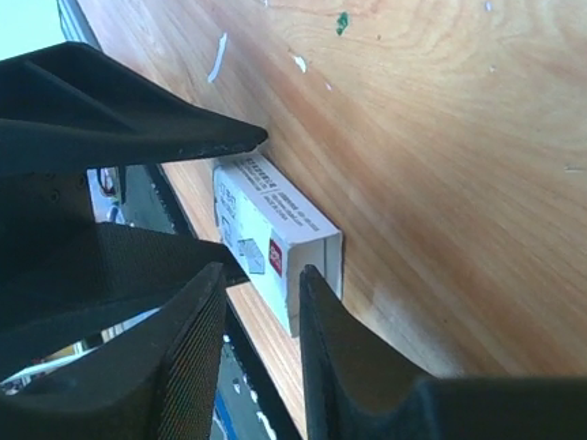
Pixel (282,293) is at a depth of six inches.
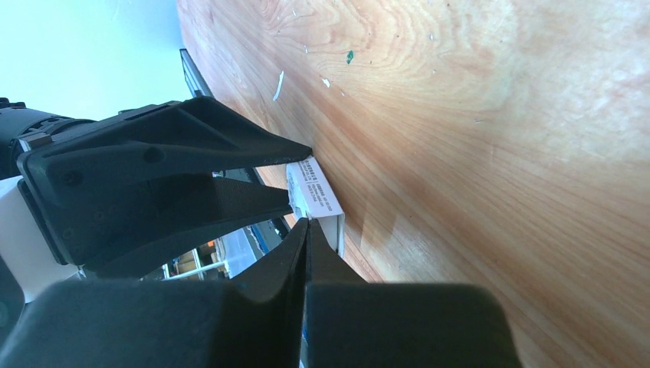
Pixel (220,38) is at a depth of fourteen inches.
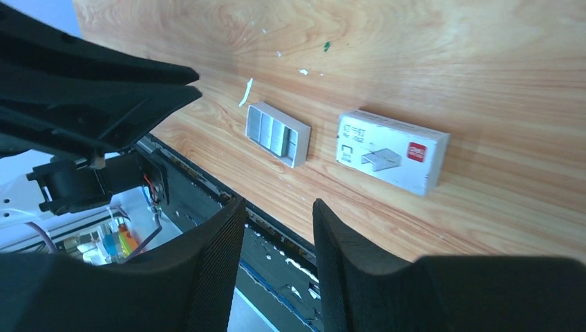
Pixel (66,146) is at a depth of eight inches.
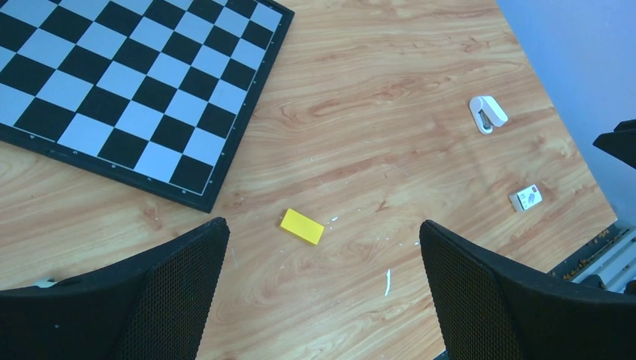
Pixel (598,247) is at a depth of twenty-four inches.
